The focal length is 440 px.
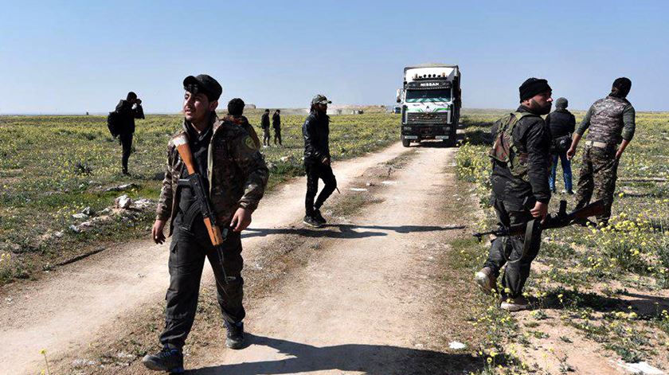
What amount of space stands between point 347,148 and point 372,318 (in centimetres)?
1821

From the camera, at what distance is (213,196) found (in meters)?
3.63

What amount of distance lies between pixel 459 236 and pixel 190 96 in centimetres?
574

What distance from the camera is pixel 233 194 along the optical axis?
3725 millimetres

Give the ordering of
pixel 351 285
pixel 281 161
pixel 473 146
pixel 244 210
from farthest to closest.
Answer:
pixel 473 146, pixel 281 161, pixel 351 285, pixel 244 210

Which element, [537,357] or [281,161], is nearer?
[537,357]

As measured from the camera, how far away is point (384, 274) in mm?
6176

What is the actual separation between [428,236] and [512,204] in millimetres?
3387

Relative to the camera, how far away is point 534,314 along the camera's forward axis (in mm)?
4609

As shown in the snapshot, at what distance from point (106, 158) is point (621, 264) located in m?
19.8

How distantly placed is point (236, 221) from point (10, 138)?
3472cm

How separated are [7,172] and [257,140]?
14.7 meters

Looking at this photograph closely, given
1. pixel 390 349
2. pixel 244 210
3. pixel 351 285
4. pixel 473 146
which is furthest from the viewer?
pixel 473 146

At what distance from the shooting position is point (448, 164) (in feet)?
58.0

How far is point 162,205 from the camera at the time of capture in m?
3.95

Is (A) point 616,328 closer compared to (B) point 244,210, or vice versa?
(B) point 244,210

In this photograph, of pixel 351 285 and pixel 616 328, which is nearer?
pixel 616 328

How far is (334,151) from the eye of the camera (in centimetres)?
2136

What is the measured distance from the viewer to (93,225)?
7.85m

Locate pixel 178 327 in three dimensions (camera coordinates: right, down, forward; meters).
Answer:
(-1.27, 1.14, 3.61)

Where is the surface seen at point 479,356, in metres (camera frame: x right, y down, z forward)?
(1.32, 1.53, 4.02)

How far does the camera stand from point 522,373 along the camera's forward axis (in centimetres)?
360

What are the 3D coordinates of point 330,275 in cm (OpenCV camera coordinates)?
(-5, 122, 609)
